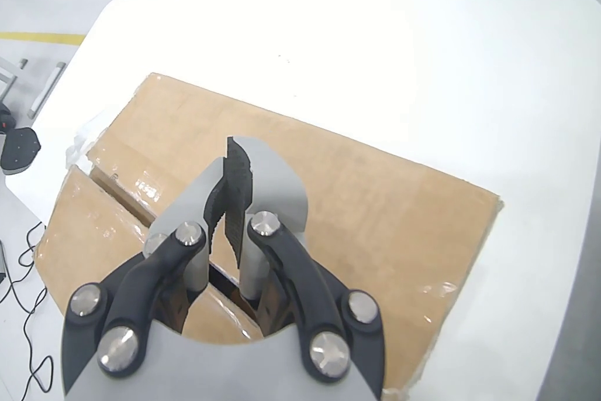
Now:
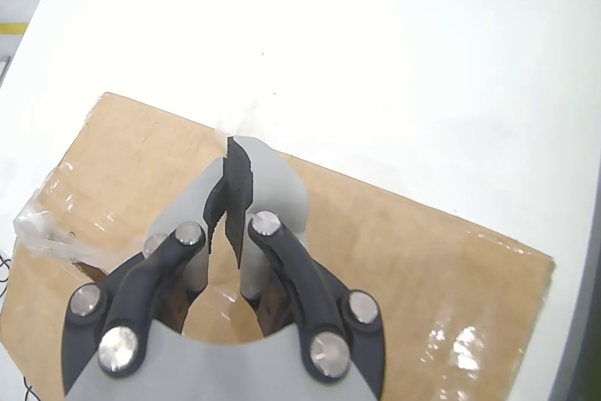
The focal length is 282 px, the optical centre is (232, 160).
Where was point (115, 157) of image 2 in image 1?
[154, 119]
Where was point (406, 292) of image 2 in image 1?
[370, 216]
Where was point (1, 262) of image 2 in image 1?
[28, 248]
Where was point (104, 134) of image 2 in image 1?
[148, 103]
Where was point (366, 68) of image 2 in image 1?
[378, 77]
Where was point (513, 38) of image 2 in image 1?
[515, 56]
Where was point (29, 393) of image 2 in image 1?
[32, 378]
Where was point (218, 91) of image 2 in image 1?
[245, 92]
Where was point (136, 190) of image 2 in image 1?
[168, 143]
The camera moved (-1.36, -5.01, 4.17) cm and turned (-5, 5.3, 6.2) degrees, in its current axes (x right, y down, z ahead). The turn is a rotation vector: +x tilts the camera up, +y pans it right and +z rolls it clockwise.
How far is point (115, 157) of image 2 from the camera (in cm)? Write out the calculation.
Match in image 1: (154, 119)
Lens distortion: small
Without the rotation = (154, 119) rotated by (5, -5.3, -6.2) degrees = (118, 102)
Disparity in y = 102 - 157 = -55 px
Pixels from centre = 102 - 160 = -58 px
Depth = (focal length * move down - pixels from centre * move ahead) / disparity = (282 * (-5.01) - (-58) * 4.17) / (-55) = (-1412.82 - (-241.86)) / (-55) = -1170.96 / (-55) = 21.3 cm
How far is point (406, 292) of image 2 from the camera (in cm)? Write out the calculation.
Match in image 1: (370, 216)
Lens distortion: too large to triangulate
Depth: about 12.4 cm
